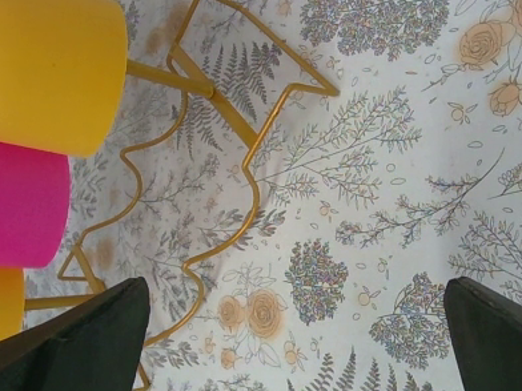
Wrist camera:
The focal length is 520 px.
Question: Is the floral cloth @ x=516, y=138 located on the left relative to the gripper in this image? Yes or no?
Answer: no

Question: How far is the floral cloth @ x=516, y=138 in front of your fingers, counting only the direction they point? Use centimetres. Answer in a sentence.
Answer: Measured along the approach axis, the fingertips are short of the floral cloth @ x=516, y=138 by 14.7cm.

